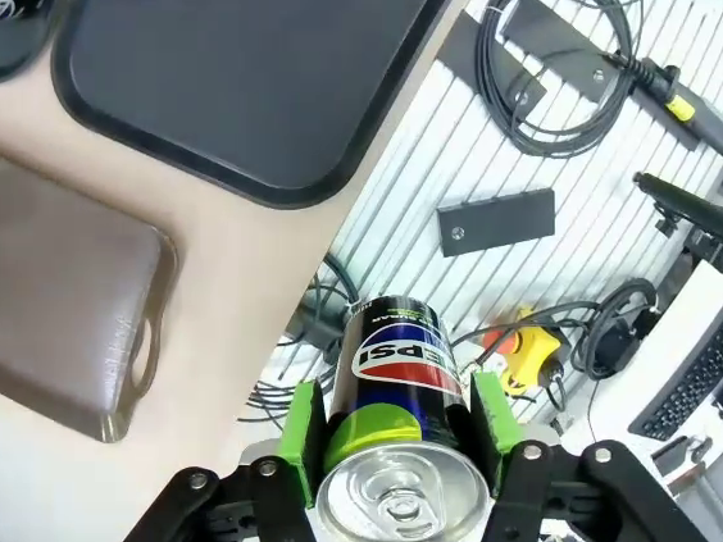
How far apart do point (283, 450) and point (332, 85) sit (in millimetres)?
286

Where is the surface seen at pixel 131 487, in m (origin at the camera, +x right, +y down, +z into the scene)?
(-0.307, 0.291, 0.523)

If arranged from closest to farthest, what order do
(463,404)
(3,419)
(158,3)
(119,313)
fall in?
(463,404), (158,3), (119,313), (3,419)

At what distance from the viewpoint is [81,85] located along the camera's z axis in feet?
0.99

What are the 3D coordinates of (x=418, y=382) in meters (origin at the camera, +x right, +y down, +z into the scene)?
(0.017, 0.034, 0.138)

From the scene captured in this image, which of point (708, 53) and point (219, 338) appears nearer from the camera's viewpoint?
point (219, 338)

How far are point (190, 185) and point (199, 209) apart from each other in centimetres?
2.2

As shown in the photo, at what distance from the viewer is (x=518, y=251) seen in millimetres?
584

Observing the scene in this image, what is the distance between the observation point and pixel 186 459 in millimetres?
497

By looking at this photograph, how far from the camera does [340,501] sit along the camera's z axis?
0.370ft

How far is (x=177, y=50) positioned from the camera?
30.3cm

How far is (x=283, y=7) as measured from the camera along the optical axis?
0.30 metres

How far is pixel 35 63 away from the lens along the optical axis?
11.26 inches

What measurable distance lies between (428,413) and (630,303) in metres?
0.65

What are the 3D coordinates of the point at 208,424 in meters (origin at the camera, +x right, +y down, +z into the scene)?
(-0.167, 0.169, 0.472)

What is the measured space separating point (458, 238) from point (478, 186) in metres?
0.07

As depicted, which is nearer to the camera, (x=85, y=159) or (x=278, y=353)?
(x=85, y=159)

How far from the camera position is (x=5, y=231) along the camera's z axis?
0.35 meters

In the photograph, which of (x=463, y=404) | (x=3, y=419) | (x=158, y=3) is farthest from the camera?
(x=3, y=419)

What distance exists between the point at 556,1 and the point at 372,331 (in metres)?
0.48

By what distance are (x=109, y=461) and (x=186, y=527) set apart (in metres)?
0.53

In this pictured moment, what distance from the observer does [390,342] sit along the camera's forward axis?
0.16 metres

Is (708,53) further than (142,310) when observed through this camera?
Yes
